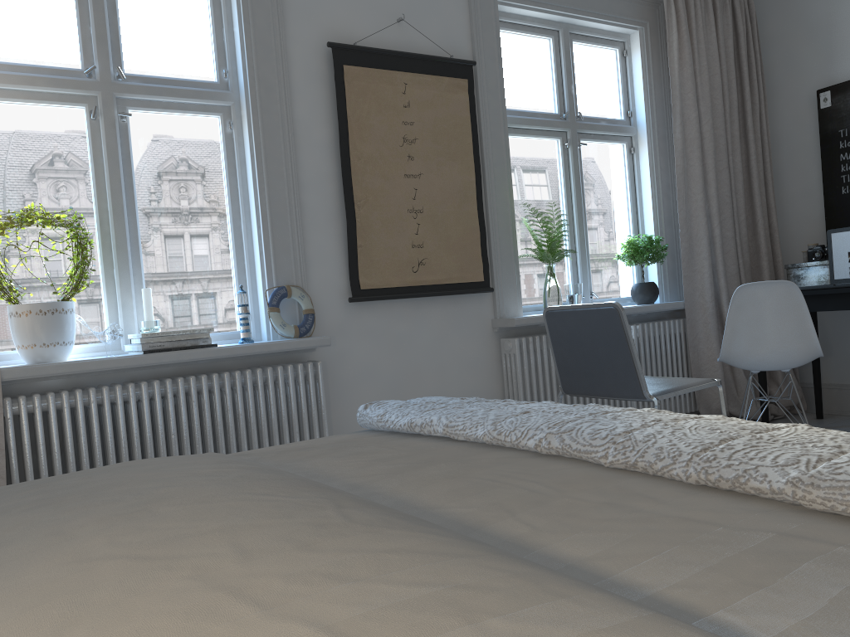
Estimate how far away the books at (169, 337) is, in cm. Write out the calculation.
Opposite edges: (129, 338), (209, 334)
Real size: about 30.8 cm
Apparent size = sqrt((209 - 129)^2 + (338 - 334)^2) = 80 px
Focal length: about 740 px
Distance from the camera = focal length * real size / apparent size = 740 * 30.8 / 80 = 284.9 cm
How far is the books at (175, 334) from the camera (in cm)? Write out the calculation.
Opposite edges: (128, 337), (211, 332)
Real size: about 31.9 cm
Apparent size = sqrt((211 - 128)^2 + (337 - 332)^2) = 83 px
Distance from the camera = focal length * real size / apparent size = 740 * 31.9 / 83 = 284.4 cm
